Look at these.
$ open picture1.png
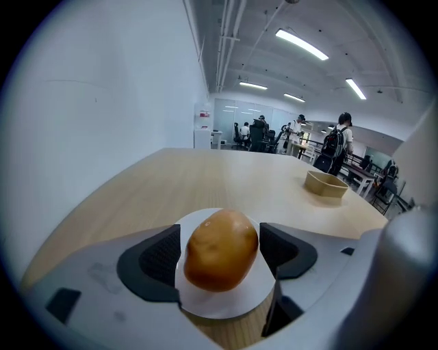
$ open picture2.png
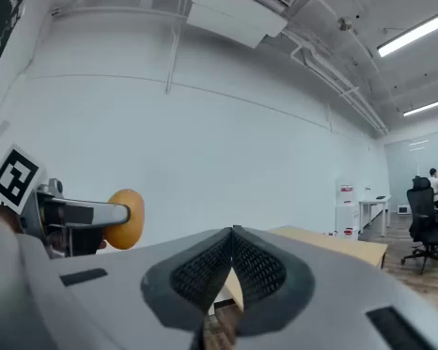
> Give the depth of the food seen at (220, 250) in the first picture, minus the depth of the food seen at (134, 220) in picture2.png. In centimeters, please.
-11.4
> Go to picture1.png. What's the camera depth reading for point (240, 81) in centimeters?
321.4
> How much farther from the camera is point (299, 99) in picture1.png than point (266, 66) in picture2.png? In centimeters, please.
205.6
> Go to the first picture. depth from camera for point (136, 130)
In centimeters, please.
35.0
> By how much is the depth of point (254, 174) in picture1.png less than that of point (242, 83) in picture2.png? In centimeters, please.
94.4
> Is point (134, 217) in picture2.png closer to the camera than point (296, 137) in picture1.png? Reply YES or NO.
YES.
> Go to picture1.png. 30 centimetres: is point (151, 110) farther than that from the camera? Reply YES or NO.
YES.
